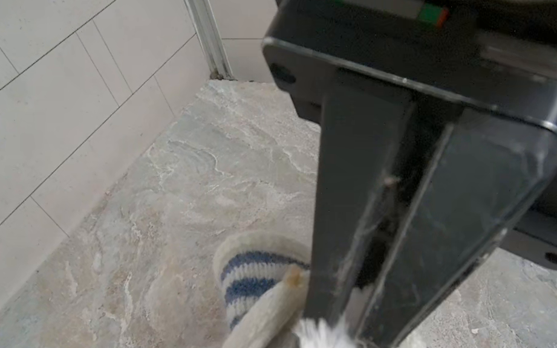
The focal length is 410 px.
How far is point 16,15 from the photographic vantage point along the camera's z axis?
2.049 ft

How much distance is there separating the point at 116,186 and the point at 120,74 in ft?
0.592

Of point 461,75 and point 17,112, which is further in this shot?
point 17,112

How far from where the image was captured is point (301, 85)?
11.4cm

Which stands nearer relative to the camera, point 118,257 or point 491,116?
point 491,116

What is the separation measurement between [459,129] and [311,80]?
0.131ft

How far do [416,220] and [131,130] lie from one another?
764mm

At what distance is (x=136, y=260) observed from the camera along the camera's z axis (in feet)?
1.907

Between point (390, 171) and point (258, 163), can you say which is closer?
point (390, 171)

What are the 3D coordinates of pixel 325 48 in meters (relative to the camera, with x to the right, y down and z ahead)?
(0.011, -0.026, 0.102)

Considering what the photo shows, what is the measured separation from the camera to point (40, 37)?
2.137 feet

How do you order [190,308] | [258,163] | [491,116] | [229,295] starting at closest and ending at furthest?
[491,116] → [229,295] → [190,308] → [258,163]

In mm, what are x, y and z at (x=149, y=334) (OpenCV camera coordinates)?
(-160, 186, 481)

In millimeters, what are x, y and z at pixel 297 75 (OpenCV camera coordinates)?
(5, -22, 111)

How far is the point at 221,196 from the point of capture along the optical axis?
0.637 metres

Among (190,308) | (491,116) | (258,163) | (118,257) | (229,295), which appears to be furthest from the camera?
(258,163)

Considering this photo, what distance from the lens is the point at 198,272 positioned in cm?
53.6

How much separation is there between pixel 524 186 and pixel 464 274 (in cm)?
2.2

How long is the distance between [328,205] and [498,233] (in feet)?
0.119

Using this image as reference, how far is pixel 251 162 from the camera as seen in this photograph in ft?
2.223

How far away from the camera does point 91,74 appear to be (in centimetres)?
71.8

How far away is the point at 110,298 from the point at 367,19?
54.1 cm

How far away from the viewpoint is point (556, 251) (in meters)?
0.114
